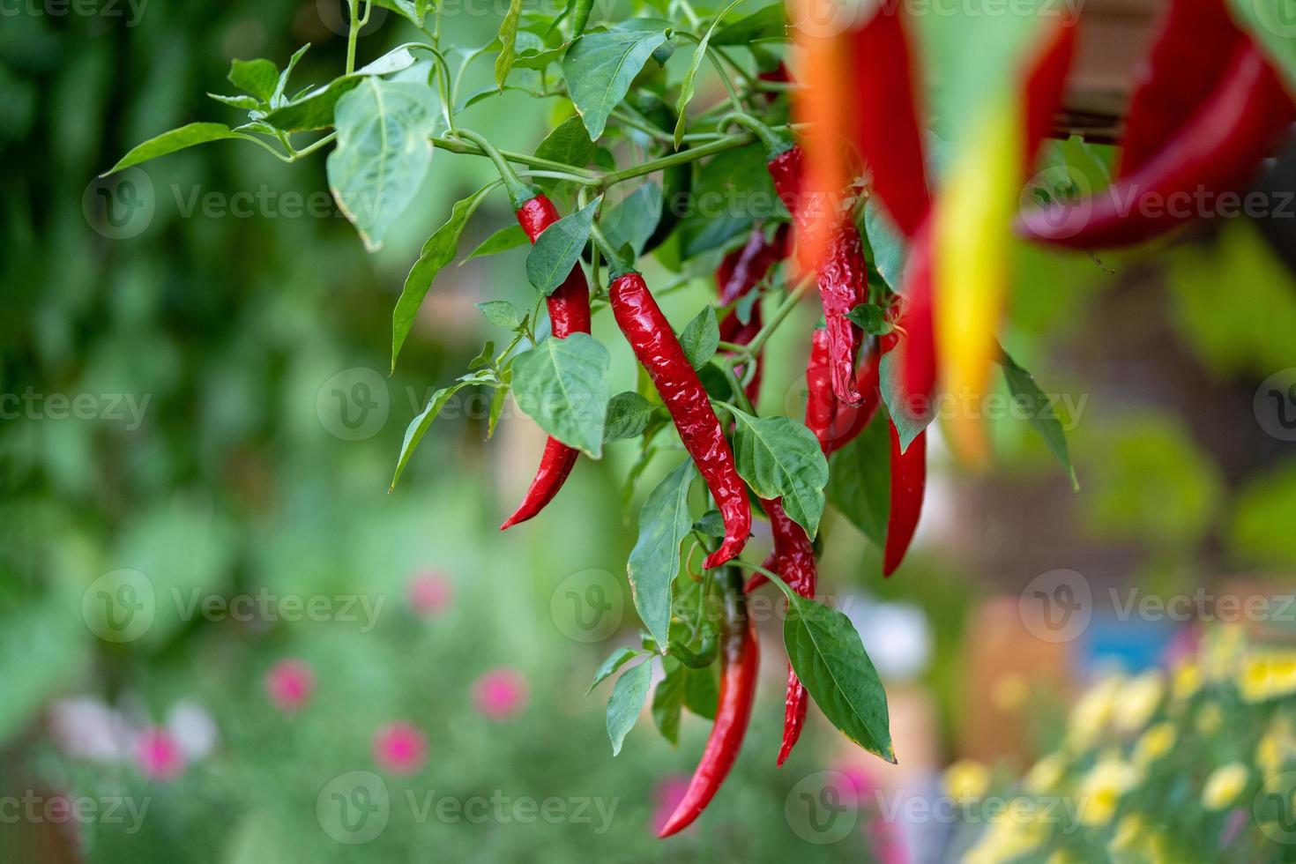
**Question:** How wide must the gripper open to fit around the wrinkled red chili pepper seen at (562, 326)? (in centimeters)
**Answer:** 1.1 cm

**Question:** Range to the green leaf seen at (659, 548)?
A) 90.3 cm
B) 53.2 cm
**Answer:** B

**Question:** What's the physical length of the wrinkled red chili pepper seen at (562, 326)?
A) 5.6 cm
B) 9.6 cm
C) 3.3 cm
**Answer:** B

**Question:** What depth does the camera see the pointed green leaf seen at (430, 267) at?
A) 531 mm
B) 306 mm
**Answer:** A

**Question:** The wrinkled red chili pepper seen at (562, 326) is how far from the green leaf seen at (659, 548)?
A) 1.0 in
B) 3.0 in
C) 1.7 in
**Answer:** B

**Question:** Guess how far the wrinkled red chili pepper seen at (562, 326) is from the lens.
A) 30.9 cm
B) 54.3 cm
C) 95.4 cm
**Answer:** B

